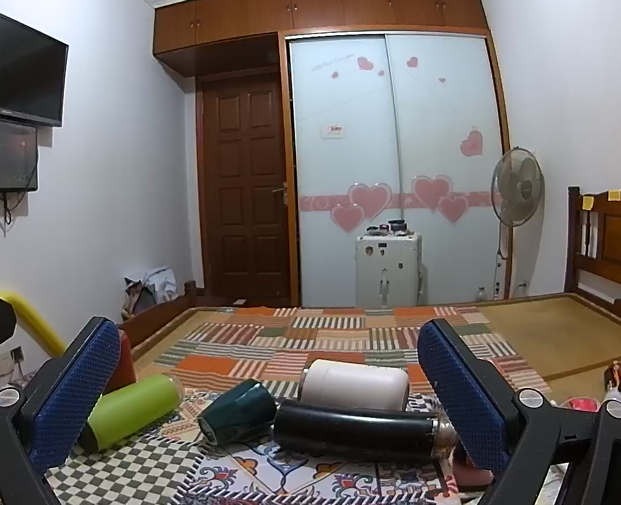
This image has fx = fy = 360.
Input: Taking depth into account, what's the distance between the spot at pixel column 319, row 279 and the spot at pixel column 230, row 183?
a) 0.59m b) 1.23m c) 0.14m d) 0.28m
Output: b
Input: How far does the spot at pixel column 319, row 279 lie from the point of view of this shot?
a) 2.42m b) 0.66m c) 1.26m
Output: a
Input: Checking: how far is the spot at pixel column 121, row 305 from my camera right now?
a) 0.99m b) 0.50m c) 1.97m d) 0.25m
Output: c
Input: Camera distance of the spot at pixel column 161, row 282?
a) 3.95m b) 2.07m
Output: b
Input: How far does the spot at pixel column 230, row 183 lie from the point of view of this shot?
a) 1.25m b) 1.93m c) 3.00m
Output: c
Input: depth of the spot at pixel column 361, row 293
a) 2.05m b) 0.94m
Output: a
